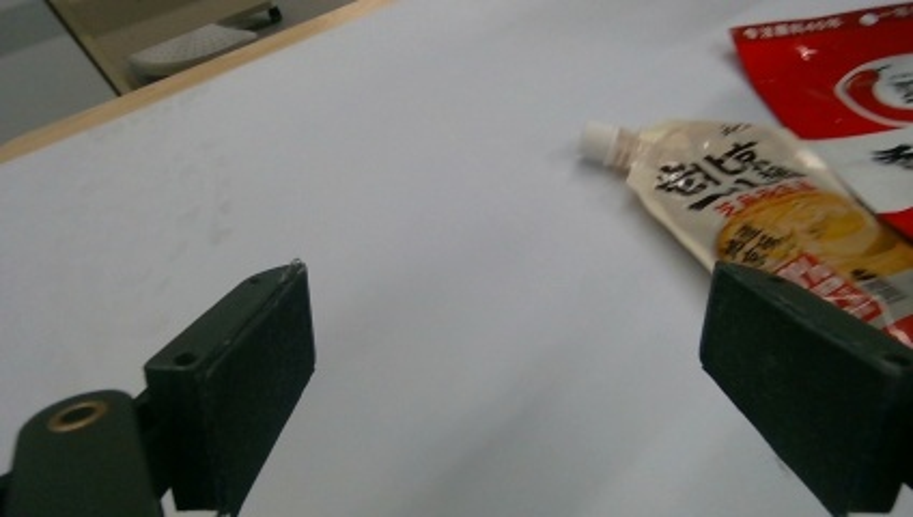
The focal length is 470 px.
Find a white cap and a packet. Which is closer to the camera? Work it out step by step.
White cap: pixel (599, 134), depth ≈ 23.2 cm
Packet: pixel (752, 203), depth ≈ 19.3 cm
Depths: 19.3 < 23.2
Closer to the camera: packet
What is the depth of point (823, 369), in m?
0.067
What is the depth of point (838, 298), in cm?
15.6
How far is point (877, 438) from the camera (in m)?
0.060
